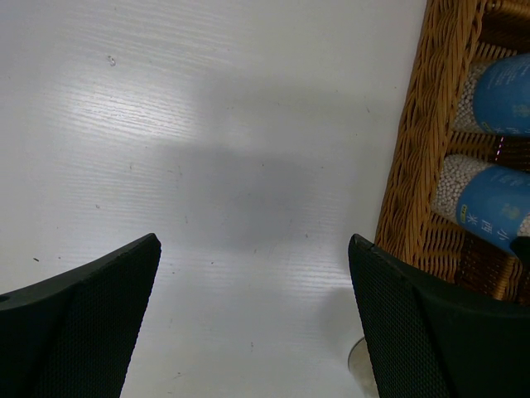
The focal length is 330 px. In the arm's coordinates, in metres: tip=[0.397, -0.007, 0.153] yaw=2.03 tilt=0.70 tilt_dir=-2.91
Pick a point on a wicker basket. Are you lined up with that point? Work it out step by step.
Wicker basket: at (464, 32)
Going straight down, the gripper lands at: (228, 188)
Offset right in the picture ≈ 0.160 m
Offset up in the picture ≈ 0.117 m
Picture right, in the arm's axes = (cos(yaw), sin(yaw)) = (cos(2.03), sin(2.03)) = (-0.443, 0.896)
Picture up, in the arm's axes = (-sin(yaw), cos(yaw)) = (-0.896, -0.443)
Move = offset right · picture right + offset up · picture up = 0.160 · (-0.443, 0.896) + 0.117 · (-0.896, -0.443) = (-0.176, 0.092) m
Goal = tip + move = (0.397, -0.007) + (-0.176, 0.092) = (0.221, 0.085) m
Distance to move = √((-0.176)² + 0.092²) = 0.199 m
Lined up (within 0.02 m)? 0.199 ≥ 0.02, so no
